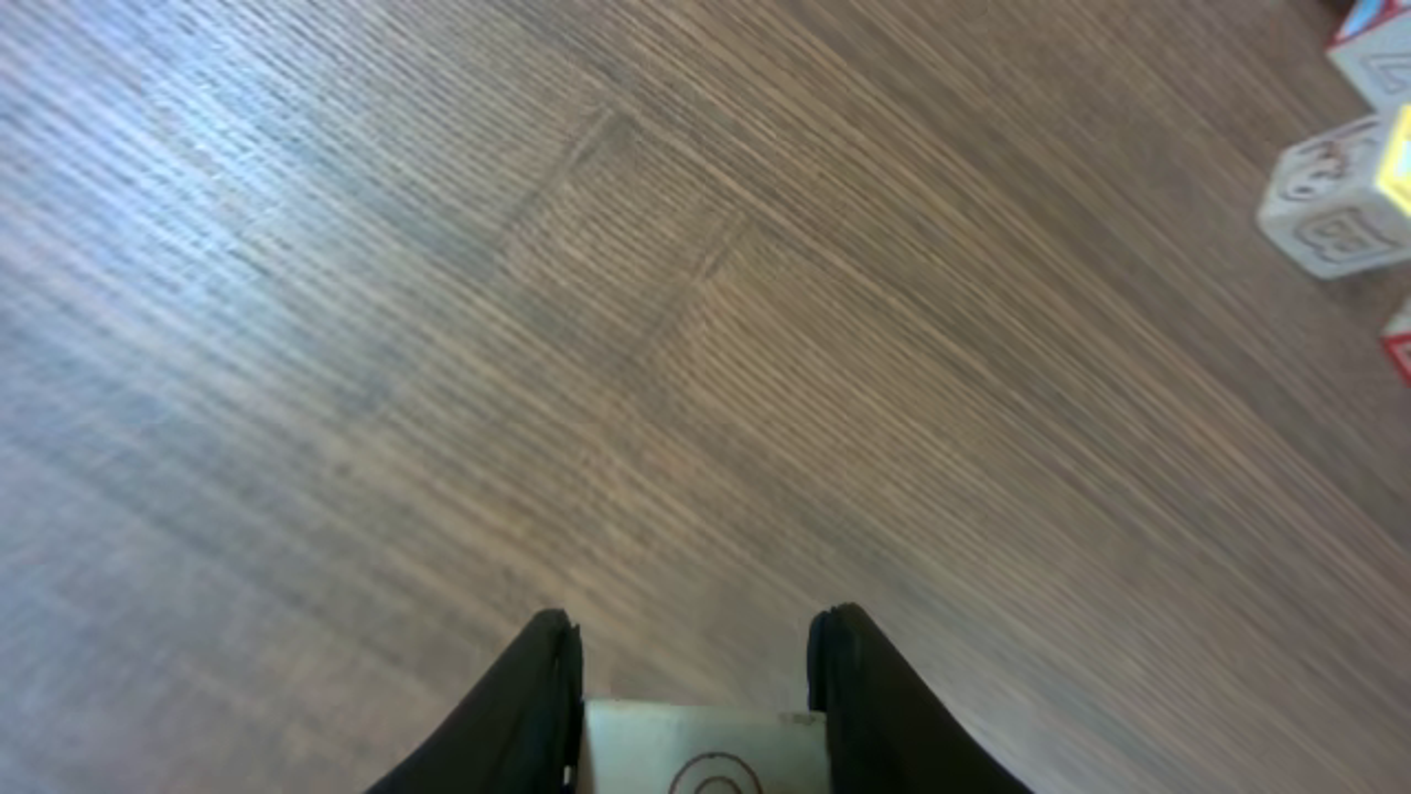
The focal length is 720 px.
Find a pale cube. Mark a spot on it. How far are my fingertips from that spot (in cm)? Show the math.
Where the fingertips would meet: pixel (699, 652), depth: about 9.5 cm
Pale cube: pixel (704, 748), depth: about 7.8 cm
Ahead = object depth - fingertip depth = 7.8 - 9.5 = -1.7 cm
Right of the fingertips: about 0.1 cm
Down from the fingertips: about 0.4 cm
Total distance = sqrt(ahead^2 + right^2 + down^2) = sqrt((-1.7)^2 + 0.1^2 + 0.4^2) = 1.7 cm
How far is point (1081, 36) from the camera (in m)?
0.20
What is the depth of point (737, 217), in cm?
15.9
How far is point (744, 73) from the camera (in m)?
0.16
